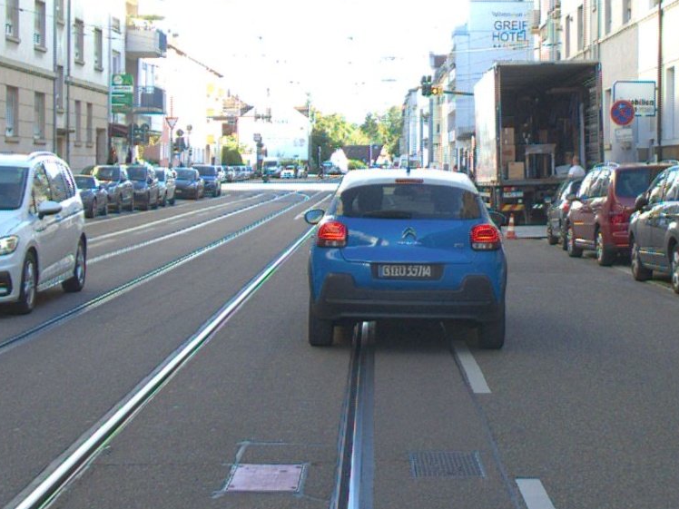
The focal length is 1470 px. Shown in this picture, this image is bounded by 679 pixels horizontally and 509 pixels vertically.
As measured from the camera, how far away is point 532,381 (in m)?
10.6

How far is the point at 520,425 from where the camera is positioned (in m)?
8.69

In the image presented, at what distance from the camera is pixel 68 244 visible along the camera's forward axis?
16.9 metres

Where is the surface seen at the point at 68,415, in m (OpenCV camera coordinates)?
(-1.65, 0.93, 9.13)

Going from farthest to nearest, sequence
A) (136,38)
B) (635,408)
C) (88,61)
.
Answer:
(136,38) > (88,61) > (635,408)

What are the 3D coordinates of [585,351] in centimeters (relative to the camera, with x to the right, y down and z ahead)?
(205, 77, 1222)

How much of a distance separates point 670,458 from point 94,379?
4.52 m

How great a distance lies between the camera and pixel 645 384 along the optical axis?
10.5 meters

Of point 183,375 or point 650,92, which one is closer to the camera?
point 183,375

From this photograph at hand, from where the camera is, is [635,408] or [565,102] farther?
[565,102]

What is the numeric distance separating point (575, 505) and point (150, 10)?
75.3 m

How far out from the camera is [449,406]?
376 inches

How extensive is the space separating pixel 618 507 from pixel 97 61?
61.7 m

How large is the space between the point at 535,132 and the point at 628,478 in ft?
120

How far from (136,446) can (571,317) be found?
7.81 meters

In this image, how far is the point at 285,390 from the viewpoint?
10021 millimetres

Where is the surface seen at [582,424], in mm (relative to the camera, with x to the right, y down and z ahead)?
(1453, 969, 8774)

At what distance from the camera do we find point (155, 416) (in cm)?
911

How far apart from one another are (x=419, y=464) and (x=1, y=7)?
43397 mm

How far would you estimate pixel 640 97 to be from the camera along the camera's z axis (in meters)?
38.9

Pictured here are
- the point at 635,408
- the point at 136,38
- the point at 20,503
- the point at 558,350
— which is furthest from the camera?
the point at 136,38

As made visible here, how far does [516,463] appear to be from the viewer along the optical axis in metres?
7.55

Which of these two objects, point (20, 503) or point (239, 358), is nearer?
point (20, 503)
